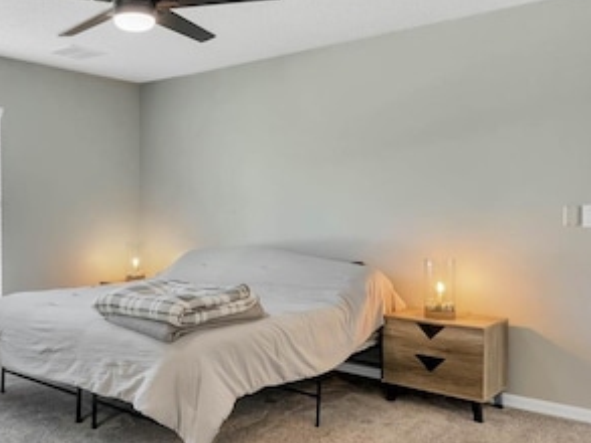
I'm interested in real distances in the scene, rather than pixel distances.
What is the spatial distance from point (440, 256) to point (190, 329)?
6.54 ft

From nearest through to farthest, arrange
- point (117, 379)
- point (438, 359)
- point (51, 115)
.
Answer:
1. point (117, 379)
2. point (438, 359)
3. point (51, 115)

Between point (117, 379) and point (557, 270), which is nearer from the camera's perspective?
point (117, 379)

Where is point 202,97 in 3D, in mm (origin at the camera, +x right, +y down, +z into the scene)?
(-827, -1087, 5585)

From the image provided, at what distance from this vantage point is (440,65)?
4.31 metres

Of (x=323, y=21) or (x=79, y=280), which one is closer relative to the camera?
(x=323, y=21)

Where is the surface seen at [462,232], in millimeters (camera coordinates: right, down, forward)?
(1046, 69, 4279)

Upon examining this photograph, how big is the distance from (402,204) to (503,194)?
26.5 inches

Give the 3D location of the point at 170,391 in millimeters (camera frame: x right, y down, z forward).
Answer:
(-556, 748, 2800)

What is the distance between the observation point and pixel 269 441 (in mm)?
3284

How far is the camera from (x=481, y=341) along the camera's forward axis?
12.3 ft

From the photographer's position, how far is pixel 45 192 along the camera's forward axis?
5.19 meters

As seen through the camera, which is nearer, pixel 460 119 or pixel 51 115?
pixel 460 119

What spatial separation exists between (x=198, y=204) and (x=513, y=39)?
9.38 feet

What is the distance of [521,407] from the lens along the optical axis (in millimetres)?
4037

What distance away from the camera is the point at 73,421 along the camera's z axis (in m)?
3.43

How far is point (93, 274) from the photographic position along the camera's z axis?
220 inches

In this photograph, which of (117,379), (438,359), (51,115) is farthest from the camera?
(51,115)

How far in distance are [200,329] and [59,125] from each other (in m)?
3.02

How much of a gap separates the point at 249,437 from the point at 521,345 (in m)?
1.78

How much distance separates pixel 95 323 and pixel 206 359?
28.2 inches

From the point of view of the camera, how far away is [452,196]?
170 inches

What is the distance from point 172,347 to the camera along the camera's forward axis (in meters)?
2.89
